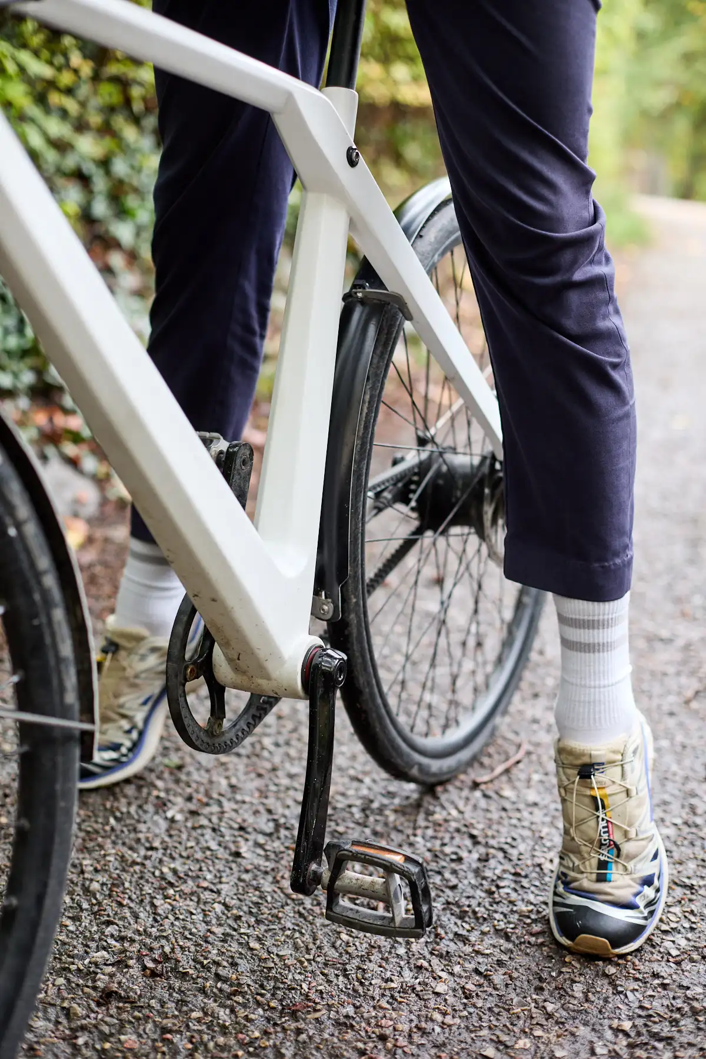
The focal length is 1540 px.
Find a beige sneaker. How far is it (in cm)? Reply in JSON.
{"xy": [606, 846], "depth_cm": 173.3}
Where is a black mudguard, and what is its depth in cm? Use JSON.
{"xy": [353, 400], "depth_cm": 166.2}
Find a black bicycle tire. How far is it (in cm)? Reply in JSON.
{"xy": [353, 589], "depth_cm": 171.8}
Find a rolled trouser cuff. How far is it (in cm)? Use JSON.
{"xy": [568, 573], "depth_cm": 166.1}
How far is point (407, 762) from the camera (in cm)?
188.9
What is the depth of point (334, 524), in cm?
166.9
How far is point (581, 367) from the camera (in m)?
1.597
